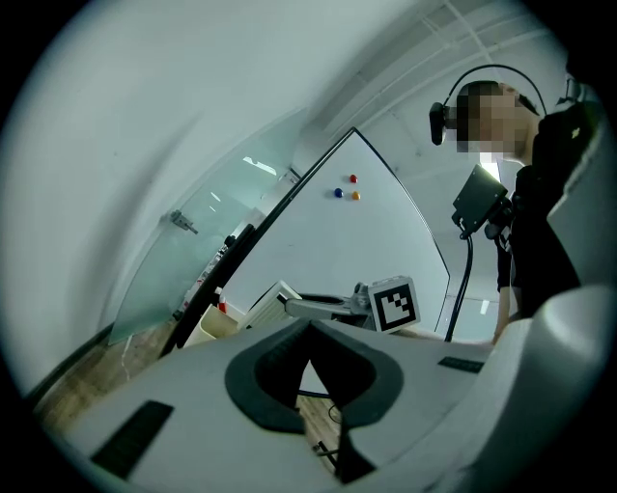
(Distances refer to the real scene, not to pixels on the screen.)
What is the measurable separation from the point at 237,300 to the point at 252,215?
1.721 meters

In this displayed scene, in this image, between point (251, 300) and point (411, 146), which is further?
point (411, 146)

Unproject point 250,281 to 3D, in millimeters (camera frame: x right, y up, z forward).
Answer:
(-125, -75, 298)

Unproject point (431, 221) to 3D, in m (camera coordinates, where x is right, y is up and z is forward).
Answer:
(2.674, 0.546, 2.613)

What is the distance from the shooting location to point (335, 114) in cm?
175.6

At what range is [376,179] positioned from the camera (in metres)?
0.493

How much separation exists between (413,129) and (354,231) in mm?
2372

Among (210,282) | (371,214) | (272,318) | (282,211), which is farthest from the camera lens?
(371,214)

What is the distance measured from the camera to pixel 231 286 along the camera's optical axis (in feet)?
0.921

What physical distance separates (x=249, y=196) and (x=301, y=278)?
1.389 meters

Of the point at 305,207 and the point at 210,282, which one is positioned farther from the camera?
the point at 305,207

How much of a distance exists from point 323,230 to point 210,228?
1.114m

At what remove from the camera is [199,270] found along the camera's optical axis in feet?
4.224

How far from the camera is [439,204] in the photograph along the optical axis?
7.142ft

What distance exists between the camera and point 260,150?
3.441 ft

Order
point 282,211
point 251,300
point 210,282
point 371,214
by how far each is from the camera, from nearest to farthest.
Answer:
point 210,282
point 251,300
point 282,211
point 371,214

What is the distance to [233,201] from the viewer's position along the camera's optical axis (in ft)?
3.886

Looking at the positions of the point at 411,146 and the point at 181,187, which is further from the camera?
the point at 411,146

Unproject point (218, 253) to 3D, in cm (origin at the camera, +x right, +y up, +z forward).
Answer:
(-102.8, -7.8, 151.4)

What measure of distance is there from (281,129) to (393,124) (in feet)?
5.748

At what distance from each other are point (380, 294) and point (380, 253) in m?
0.338

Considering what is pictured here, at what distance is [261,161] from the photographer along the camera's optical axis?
1181 mm

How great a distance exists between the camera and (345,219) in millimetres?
413
